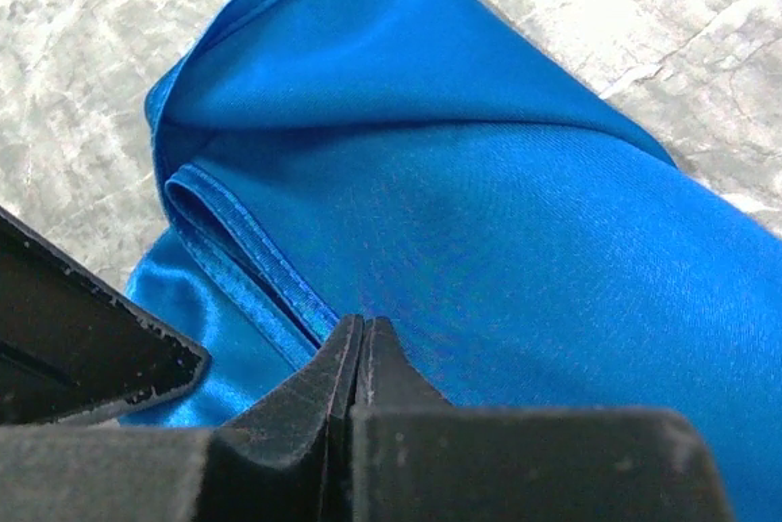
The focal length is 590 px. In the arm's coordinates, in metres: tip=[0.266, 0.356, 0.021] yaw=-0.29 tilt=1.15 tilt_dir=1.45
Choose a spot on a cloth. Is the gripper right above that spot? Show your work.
Cloth: at (405, 179)
Where the gripper would land: (376, 333)
Gap right in the image ≈ 0.010 m
Gap up in the image ≈ 0.041 m
Image right, in the arm's axes = (cos(yaw), sin(yaw)) = (cos(-0.29), sin(-0.29)) = (0.958, -0.286)
Image up, in the arm's axes = (-sin(yaw), cos(yaw)) = (0.286, 0.958)
Move = gap right * image right + gap up * image up = 0.010 * (0.958, -0.286) + 0.041 * (0.286, 0.958) = (0.021, 0.036) m
New position = tip + move = (0.266, 0.356) + (0.021, 0.036) = (0.287, 0.392) m
Distance to move = sqrt(0.021^2 + 0.036^2) = 0.042 m
Lined up (within 0.02 m)? 0.042 >= 0.02, so no
